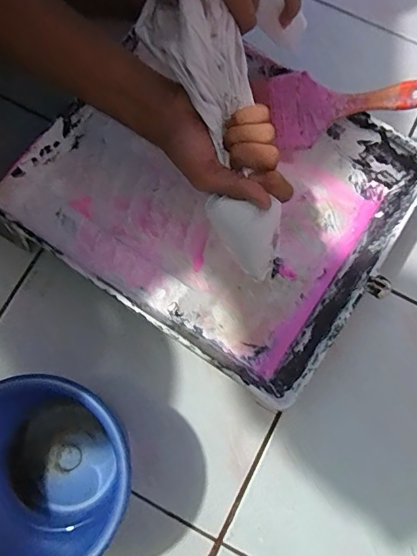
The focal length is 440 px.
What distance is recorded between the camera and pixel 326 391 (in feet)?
1.48

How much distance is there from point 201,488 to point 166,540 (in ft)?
0.19

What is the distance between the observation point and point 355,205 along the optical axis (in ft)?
1.62

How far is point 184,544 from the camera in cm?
42.4

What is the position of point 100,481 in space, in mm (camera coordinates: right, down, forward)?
(-101, 192, 420)

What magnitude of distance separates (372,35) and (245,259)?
14.66 inches

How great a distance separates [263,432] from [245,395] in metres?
0.04

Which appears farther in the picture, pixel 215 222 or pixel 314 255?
pixel 314 255

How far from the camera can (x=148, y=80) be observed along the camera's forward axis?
1.211 feet

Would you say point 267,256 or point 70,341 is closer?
point 267,256

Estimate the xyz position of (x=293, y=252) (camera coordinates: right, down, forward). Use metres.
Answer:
(0.091, -0.028, 0.480)

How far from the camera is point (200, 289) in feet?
1.49

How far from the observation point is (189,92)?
0.35 meters

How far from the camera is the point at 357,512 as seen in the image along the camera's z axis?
430 mm

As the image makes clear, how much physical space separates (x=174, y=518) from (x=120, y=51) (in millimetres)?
424

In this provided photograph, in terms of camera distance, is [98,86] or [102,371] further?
[102,371]

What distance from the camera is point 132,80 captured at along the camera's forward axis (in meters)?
0.37

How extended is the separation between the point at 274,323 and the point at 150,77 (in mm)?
263

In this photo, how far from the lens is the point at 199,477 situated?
43.5 centimetres

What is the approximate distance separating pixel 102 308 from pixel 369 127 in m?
0.33

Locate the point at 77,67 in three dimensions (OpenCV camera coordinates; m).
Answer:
(-0.105, -0.169, 0.354)
